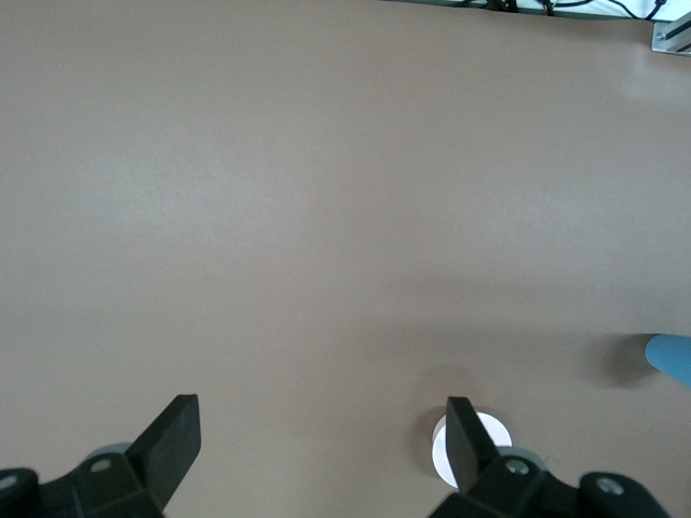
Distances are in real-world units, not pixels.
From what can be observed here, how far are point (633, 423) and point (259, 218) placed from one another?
67.4cm

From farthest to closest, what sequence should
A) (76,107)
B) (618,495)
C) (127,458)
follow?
(76,107)
(127,458)
(618,495)

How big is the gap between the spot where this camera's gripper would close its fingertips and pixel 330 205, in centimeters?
48.7

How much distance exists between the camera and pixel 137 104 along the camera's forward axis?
1.995ft

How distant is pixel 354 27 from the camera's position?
613 millimetres

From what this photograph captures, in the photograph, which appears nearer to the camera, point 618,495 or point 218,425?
point 618,495

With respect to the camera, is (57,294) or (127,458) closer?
(127,458)

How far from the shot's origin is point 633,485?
0.10 metres

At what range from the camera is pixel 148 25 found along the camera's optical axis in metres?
0.60

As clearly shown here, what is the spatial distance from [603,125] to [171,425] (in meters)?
0.72

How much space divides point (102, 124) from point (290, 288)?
366mm

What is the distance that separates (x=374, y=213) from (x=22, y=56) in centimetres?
55.4

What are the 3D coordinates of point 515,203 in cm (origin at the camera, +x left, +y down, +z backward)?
(-25.5, -9.2, -63.8)

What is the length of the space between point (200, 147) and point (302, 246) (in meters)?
0.21

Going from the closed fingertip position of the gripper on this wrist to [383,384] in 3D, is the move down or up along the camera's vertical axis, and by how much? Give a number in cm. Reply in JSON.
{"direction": "down", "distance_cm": 12.5}

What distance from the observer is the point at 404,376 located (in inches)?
25.47

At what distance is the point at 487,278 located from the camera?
64.3cm

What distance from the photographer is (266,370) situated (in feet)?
2.10

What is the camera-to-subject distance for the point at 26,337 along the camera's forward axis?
0.62 metres

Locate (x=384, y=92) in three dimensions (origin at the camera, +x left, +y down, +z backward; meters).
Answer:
(-0.054, -0.255, -0.621)

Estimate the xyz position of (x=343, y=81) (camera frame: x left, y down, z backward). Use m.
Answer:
(0.007, -0.270, -0.618)

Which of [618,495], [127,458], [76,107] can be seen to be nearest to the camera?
[618,495]

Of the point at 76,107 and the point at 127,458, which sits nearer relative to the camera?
the point at 127,458

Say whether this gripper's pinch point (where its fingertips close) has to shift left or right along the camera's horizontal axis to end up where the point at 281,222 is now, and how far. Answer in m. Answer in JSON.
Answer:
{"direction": "left", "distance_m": 0.091}

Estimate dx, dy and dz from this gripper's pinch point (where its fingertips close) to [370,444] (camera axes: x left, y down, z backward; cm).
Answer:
(-4.5, 22.0, -48.7)

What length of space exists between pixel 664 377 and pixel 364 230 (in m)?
0.54

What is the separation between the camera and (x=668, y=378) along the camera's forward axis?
26.11 inches
